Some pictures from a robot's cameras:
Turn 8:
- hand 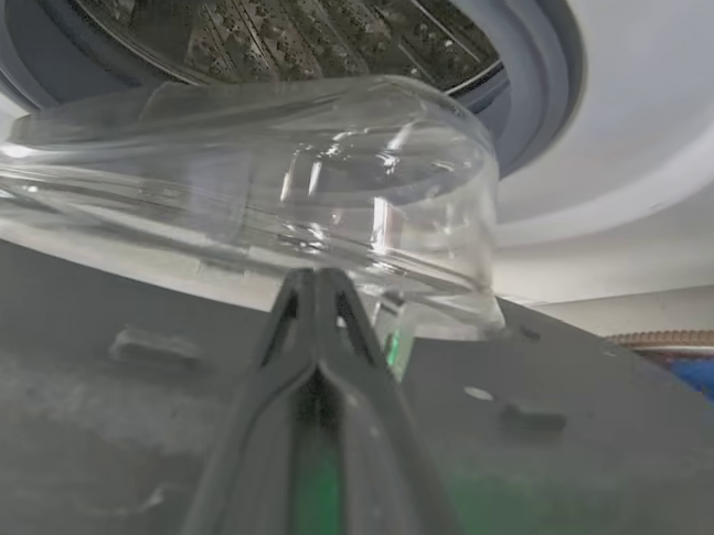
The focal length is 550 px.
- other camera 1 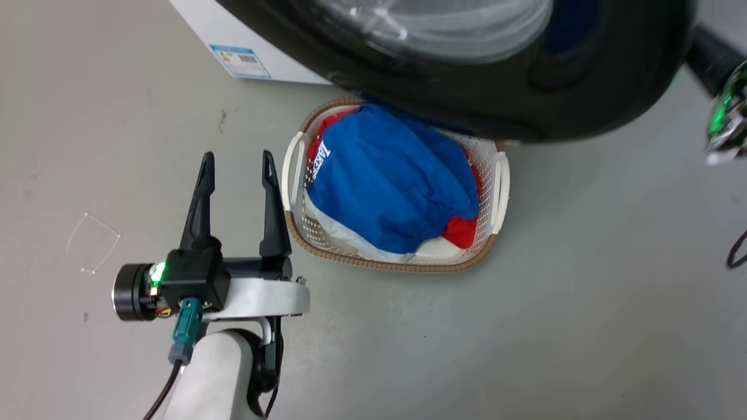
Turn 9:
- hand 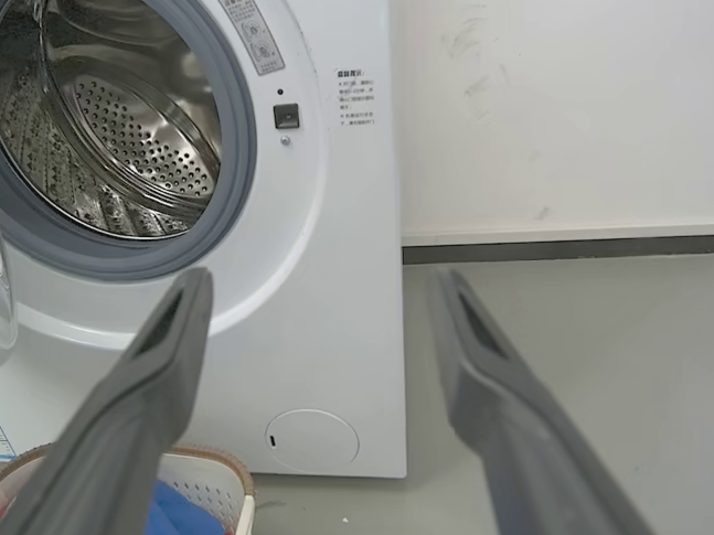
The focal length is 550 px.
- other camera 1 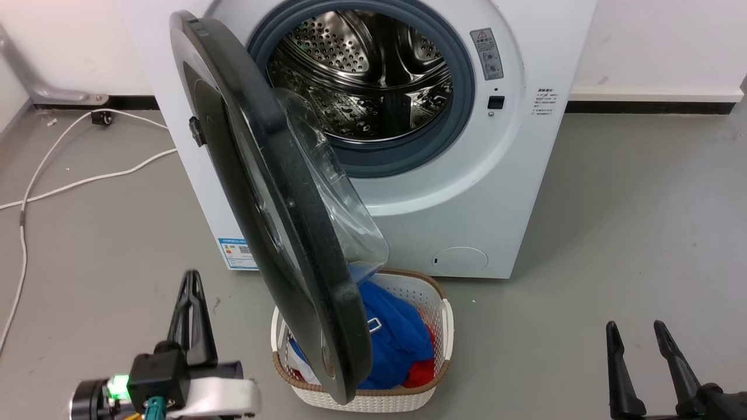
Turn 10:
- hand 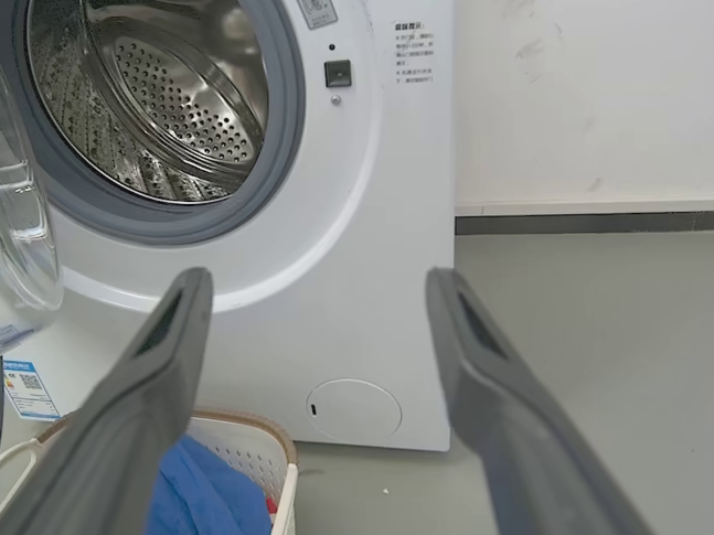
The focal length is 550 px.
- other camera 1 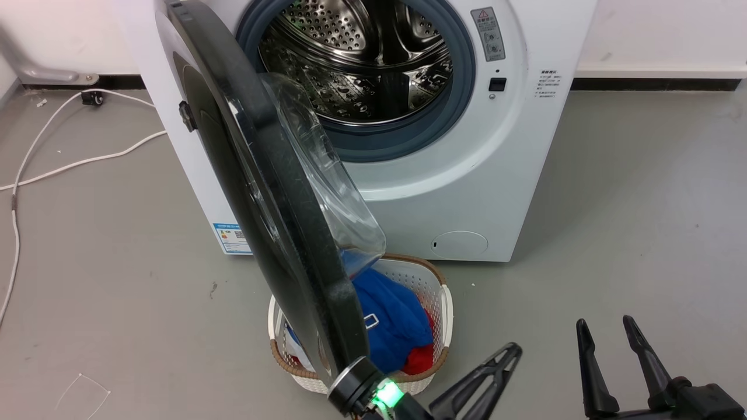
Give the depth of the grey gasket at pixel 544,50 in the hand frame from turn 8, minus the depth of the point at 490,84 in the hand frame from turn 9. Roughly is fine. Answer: -79 cm.
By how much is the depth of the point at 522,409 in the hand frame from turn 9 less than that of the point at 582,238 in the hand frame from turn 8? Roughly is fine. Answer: 33 cm.
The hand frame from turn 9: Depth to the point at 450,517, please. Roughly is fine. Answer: About 67 cm.
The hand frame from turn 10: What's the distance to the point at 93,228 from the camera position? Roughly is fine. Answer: About 58 cm.
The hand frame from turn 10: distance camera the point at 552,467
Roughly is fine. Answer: About 7 cm.
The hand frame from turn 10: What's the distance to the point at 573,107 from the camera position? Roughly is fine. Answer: About 102 cm.
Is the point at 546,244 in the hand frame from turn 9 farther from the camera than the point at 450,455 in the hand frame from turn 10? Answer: Yes.
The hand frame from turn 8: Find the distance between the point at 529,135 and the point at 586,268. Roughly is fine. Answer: About 23 cm.
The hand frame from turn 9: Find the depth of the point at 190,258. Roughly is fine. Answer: About 56 cm.
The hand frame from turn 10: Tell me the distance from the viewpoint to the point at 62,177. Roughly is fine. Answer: About 57 cm.
